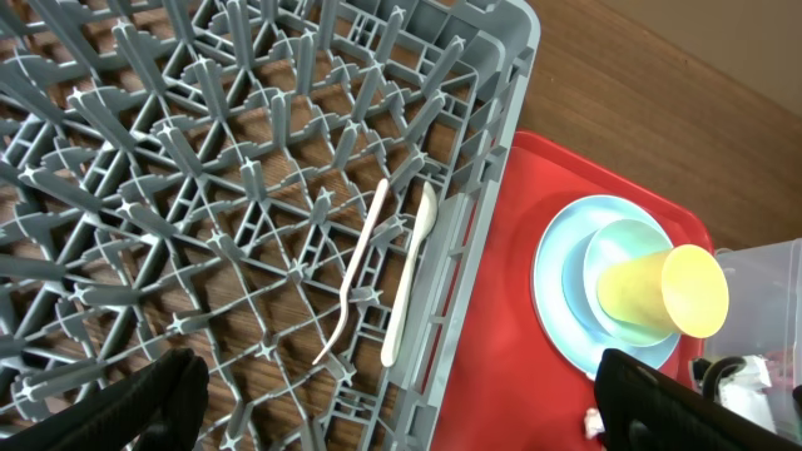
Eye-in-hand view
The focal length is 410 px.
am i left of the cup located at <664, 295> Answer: yes
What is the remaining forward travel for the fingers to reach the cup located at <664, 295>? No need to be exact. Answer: 0.20 meters
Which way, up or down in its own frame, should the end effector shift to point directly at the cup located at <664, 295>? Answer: down
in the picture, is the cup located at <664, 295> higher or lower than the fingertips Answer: higher
